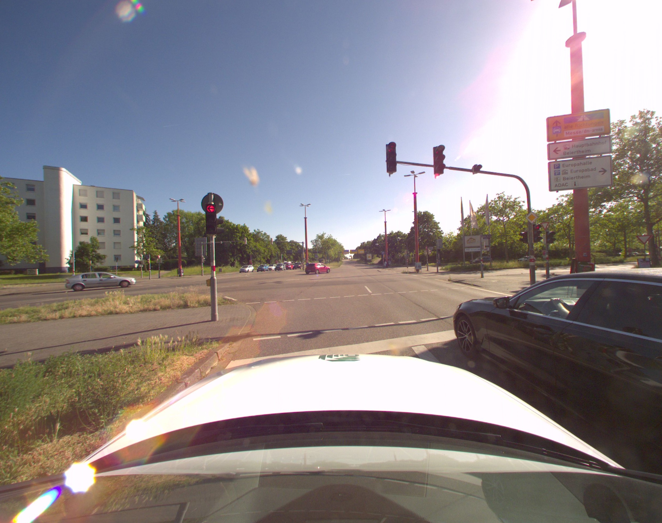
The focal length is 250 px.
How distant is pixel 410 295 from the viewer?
11080 millimetres

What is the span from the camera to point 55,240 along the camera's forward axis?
47.6 m

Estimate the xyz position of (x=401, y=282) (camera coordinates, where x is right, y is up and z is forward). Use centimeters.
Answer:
(469, -155, 1755)

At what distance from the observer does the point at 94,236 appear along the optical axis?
53.5 metres

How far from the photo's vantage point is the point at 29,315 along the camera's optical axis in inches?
321

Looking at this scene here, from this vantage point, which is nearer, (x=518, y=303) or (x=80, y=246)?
(x=518, y=303)

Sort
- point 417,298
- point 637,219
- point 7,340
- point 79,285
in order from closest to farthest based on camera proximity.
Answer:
point 7,340 < point 417,298 < point 79,285 < point 637,219

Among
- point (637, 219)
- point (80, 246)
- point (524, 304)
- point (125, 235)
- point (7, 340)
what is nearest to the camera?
point (524, 304)

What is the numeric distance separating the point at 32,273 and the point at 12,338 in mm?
58082

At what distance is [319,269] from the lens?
32.2 metres

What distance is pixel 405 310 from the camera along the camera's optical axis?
25.3 feet

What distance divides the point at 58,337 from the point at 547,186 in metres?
15.9

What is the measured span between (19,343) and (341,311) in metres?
7.48

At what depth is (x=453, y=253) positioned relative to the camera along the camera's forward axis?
66.3 metres

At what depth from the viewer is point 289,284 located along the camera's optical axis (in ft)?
56.5

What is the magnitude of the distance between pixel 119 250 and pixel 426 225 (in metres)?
73.2

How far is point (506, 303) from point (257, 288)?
14327mm

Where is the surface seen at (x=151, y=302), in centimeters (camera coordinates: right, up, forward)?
(-722, -163, 970)

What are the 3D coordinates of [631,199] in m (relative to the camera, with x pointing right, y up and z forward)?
(31.36, 6.34, 26.29)

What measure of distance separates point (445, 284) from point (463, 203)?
23626mm

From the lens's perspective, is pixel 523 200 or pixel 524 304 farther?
pixel 523 200

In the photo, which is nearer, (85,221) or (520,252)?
(85,221)

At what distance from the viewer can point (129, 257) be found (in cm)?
5647
